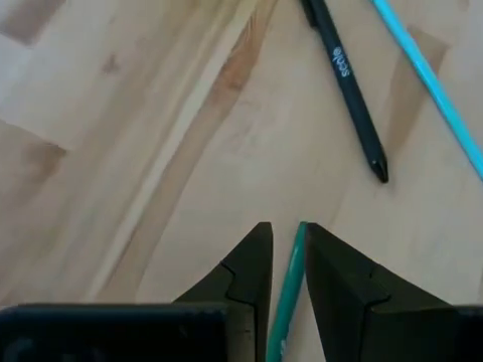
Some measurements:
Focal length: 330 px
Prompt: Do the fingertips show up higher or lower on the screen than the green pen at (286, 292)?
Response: In the picture, the fingertips appear higher than the green pen at (286, 292).

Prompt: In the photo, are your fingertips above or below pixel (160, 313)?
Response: The fingertips appear above pixel (160, 313) in the photo.

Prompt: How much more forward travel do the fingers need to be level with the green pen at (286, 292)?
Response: 3.2 cm.

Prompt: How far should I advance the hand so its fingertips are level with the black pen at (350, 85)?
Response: About 9.6 cm.

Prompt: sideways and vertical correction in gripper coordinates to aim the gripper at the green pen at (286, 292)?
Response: The gripper should go 0.1 cm right and 4.6 cm down.

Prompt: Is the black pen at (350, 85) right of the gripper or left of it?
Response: It's right for the black pen at (350, 85).

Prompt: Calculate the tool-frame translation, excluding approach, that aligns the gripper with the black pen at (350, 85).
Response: You'd move 4.0 cm right and 4.5 cm up.

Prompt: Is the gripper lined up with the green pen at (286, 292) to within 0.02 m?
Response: no

